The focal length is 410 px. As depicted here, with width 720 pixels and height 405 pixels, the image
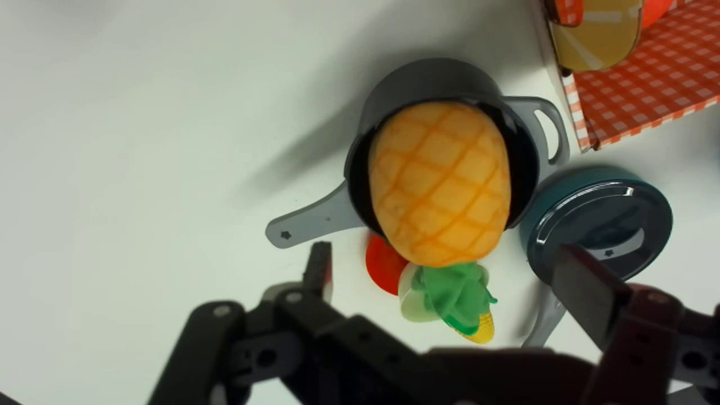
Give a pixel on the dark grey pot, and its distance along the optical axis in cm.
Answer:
(431,84), 23.2 cm

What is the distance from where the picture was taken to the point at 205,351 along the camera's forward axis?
0.307ft

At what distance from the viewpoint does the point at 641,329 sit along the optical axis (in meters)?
0.094

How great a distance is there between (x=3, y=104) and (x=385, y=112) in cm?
29.7

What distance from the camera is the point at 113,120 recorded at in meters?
0.318

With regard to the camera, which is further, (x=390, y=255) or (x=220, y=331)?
(x=390, y=255)

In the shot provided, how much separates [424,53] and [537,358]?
24.8cm

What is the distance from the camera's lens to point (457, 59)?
298mm

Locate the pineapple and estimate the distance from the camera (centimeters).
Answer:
(441, 182), 21.0 centimeters

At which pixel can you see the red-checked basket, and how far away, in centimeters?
(646, 96), 22.4 centimeters

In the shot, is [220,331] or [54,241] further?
[54,241]

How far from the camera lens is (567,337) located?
0.438 m

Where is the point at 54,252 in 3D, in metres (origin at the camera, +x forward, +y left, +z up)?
(0.380, 0.283, -0.045)

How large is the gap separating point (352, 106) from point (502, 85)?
0.113m

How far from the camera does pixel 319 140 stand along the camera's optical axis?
1.075ft

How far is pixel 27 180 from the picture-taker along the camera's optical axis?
344mm

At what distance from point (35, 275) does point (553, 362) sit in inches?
18.33

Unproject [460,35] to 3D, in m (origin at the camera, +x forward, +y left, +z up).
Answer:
(0.290, -0.069, 0.119)

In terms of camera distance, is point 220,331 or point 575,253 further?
point 575,253

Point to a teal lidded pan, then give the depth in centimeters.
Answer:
(619, 225), 33.0 centimeters

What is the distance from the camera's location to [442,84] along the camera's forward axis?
22.9 cm
